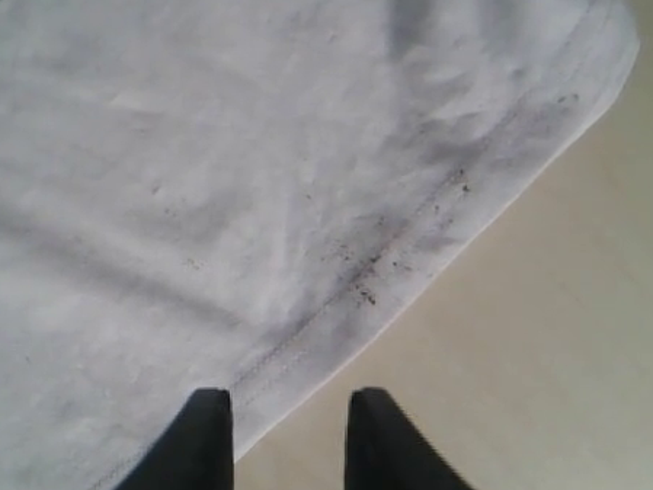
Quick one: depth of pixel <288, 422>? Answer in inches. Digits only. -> 9.8
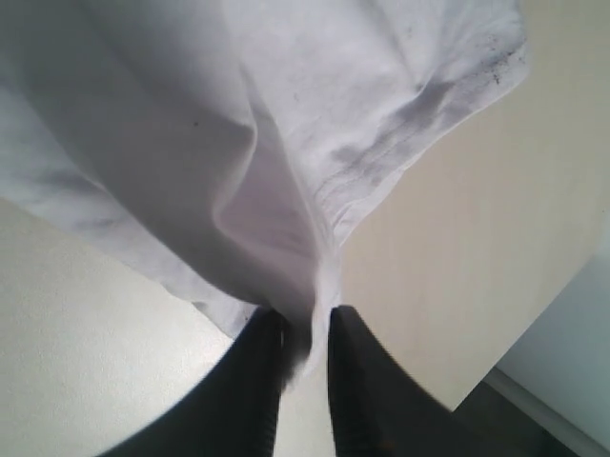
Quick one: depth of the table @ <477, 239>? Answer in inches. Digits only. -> 14.7
